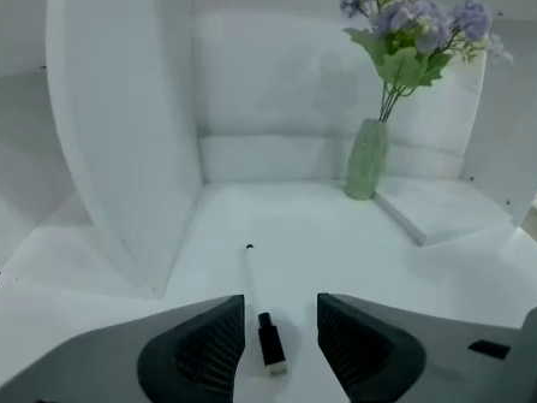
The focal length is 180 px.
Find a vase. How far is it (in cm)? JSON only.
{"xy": [365, 159], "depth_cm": 25.5}
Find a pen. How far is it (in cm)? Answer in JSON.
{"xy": [270, 344], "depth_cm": 10.4}
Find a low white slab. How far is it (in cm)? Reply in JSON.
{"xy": [443, 209], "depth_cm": 26.1}
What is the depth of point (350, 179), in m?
0.288
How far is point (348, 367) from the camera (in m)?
0.061
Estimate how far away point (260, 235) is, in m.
0.212
